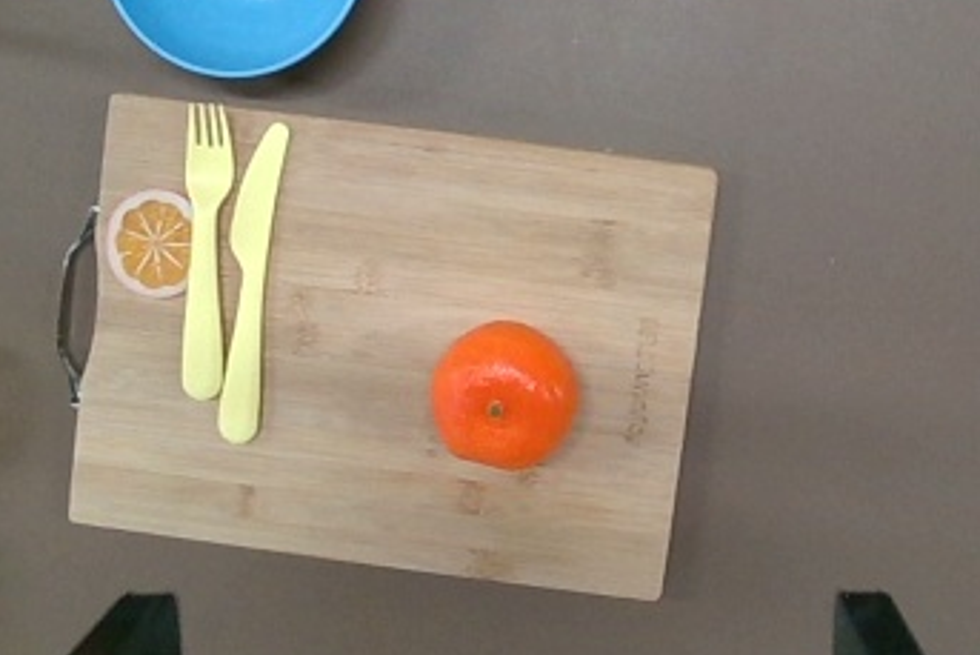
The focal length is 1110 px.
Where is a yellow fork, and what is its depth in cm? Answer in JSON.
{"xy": [207, 135], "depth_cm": 59.5}
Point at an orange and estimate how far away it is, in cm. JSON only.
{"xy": [504, 384], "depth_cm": 54.6}
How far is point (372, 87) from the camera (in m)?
0.610
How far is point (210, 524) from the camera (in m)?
0.610
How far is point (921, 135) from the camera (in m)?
0.607
